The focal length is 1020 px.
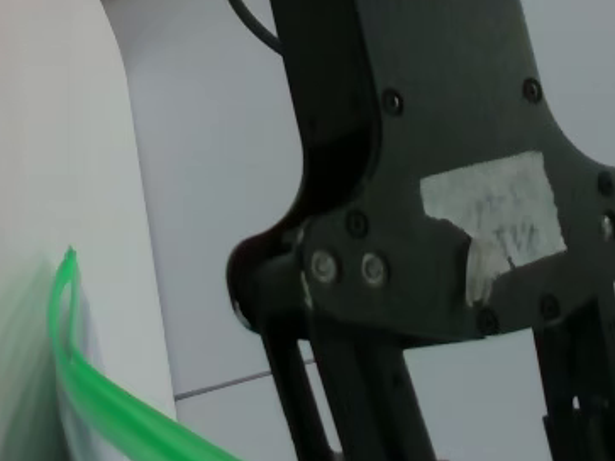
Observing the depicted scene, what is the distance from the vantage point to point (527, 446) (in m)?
0.51

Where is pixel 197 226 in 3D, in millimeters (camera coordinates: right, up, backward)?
(-64, 2, -596)

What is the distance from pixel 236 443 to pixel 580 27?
12.08 inches

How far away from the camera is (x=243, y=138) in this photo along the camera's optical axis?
2.020ft

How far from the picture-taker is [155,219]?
599 millimetres

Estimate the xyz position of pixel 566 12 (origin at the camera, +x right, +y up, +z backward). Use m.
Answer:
(0.151, 0.127, -0.607)

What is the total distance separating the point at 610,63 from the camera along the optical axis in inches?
23.29

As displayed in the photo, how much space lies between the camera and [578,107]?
1.910 ft

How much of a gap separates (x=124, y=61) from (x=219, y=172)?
0.323 ft

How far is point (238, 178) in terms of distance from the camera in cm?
60.6

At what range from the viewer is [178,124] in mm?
621

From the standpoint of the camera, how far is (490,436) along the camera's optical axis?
0.52 metres

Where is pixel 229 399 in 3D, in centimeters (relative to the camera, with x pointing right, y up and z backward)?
(-4.2, -9.0, -54.7)

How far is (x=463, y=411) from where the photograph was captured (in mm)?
525
